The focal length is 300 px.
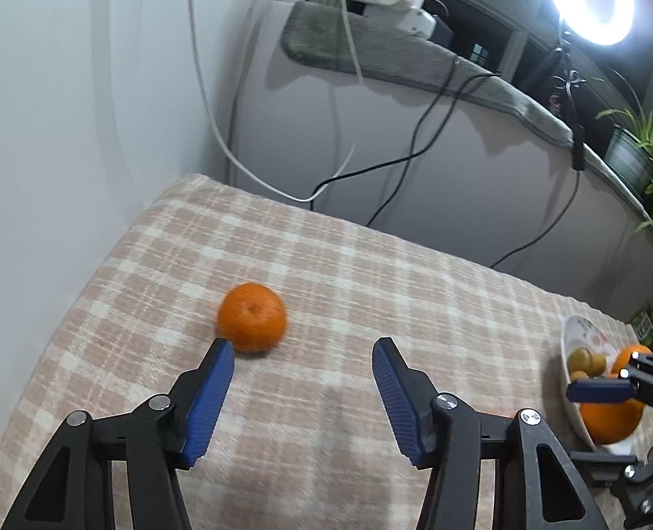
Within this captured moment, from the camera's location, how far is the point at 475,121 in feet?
1.11

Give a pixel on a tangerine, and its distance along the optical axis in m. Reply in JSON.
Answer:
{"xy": [253, 317], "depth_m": 0.149}

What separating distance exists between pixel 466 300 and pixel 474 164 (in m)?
0.24

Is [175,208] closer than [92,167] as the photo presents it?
No

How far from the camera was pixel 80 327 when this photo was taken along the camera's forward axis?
0.430ft

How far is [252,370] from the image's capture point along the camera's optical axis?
157mm

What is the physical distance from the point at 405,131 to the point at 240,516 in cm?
42.5

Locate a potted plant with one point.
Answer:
(646, 148)

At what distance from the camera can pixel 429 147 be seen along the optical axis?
1.235ft

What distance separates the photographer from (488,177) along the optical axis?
391 millimetres

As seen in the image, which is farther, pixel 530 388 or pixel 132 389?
pixel 530 388

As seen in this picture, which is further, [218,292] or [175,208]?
[175,208]

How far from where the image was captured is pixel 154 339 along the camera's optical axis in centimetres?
14.8

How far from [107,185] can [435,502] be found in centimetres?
22.6

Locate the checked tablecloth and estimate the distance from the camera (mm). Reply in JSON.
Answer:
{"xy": [359, 284], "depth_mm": 227}

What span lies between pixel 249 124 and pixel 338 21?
189mm

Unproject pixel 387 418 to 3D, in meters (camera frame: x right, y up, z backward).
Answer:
(0.037, -0.090, -0.158)

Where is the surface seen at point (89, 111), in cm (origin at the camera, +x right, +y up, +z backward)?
(-13.0, 8.7, -11.0)

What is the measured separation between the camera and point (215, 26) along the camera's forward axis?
0.20 meters

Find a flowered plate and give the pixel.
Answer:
(578, 334)

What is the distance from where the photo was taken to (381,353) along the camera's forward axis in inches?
4.34
